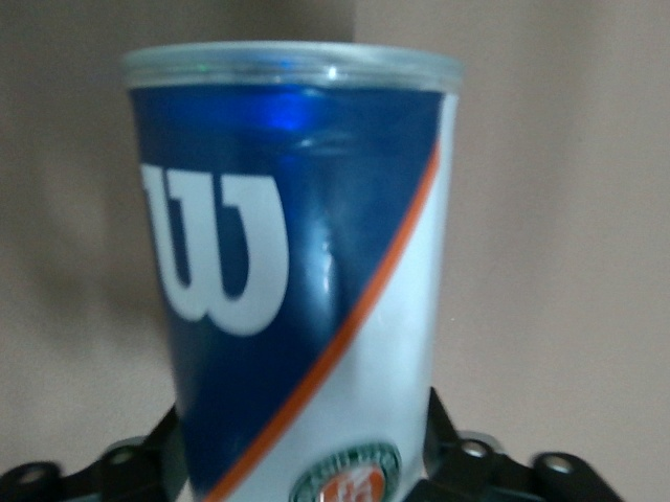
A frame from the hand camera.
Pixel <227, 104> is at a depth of 3.2 inches.
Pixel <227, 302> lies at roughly 3.7 inches from the camera.
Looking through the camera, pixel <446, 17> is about 6.4 inches away.
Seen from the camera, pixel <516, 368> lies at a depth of 8.5 inches.
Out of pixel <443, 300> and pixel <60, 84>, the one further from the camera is pixel <443, 300>.
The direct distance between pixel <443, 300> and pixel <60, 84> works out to 6.9 inches.
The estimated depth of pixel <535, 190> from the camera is 7.5 inches.
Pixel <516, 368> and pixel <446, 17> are 6.9 inches apart.
